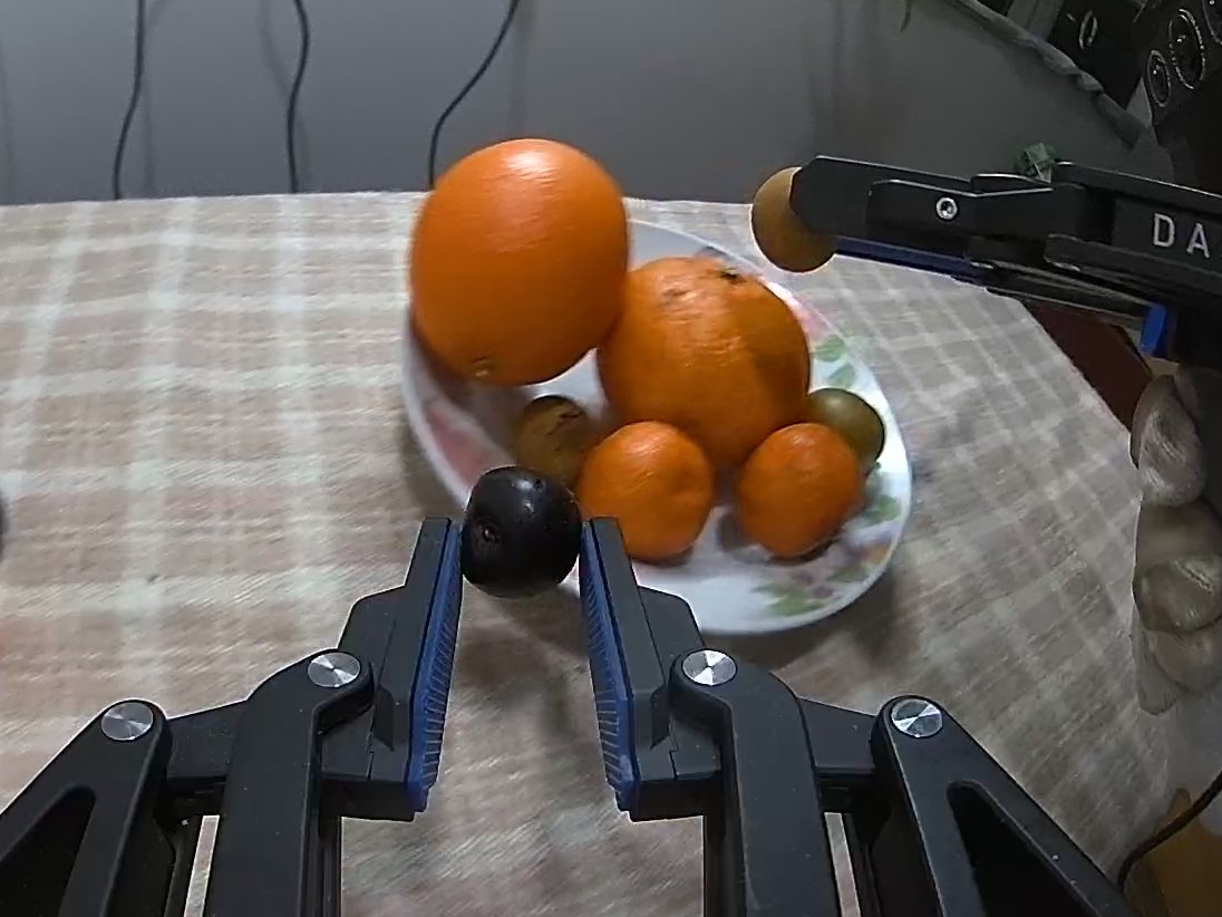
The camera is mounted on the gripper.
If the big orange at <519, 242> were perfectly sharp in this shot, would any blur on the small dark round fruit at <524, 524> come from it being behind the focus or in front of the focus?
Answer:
in front of the focus
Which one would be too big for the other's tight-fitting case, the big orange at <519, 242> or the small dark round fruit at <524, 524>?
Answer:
the big orange
